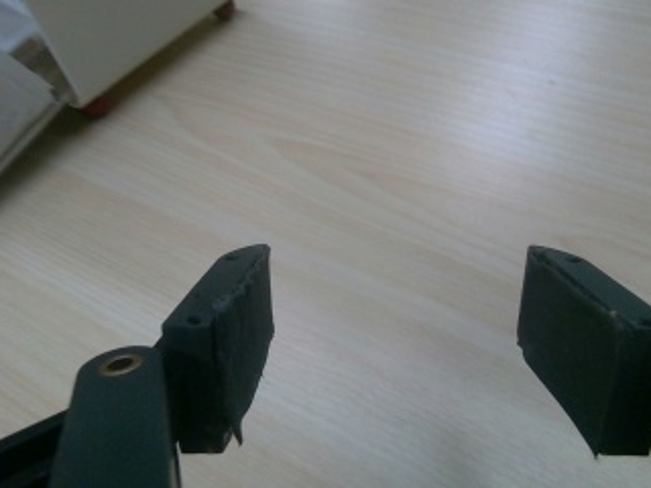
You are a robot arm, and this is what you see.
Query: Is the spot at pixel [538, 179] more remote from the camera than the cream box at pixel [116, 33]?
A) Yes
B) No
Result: B
